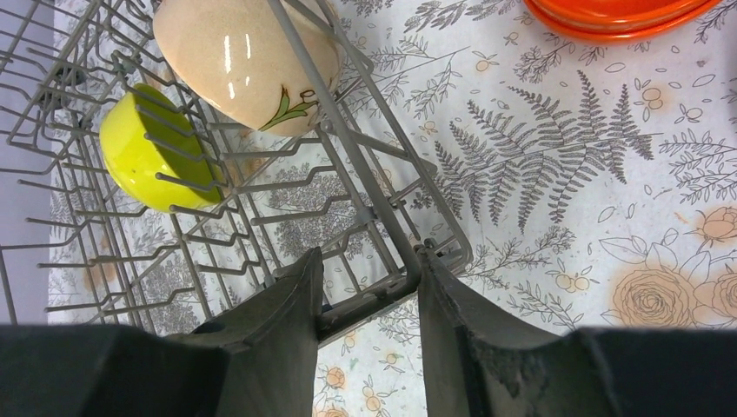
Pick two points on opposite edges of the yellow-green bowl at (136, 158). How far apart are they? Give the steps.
True span ≈ 8.8 cm
Edges: (124, 94), (175, 204)
Span in pixels = sqrt((175 - 124)^2 + (204 - 94)^2) = 121 px
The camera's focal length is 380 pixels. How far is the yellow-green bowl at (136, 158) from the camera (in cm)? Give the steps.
Distance = focal length * true span / span in pixels = 380 * 8.8 / 121 = 27.6 cm
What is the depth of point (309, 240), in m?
0.34
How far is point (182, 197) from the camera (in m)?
0.29
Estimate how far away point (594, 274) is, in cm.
23.4
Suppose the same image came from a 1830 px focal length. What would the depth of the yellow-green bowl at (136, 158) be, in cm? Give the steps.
Distance = focal length * true span / span in pixels = 1830 * 8.8 / 121 = 133.1 cm
